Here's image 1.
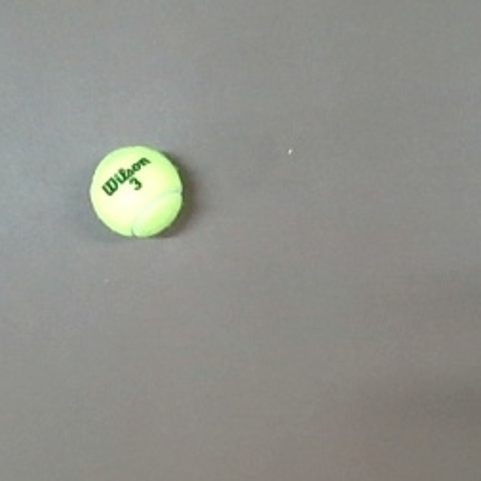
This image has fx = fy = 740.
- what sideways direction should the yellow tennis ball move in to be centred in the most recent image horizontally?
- Right
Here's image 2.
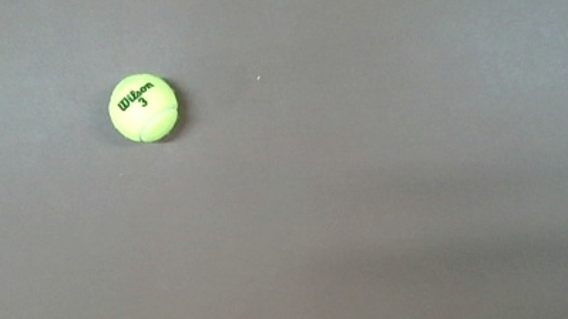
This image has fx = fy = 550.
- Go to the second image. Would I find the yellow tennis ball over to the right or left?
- Left
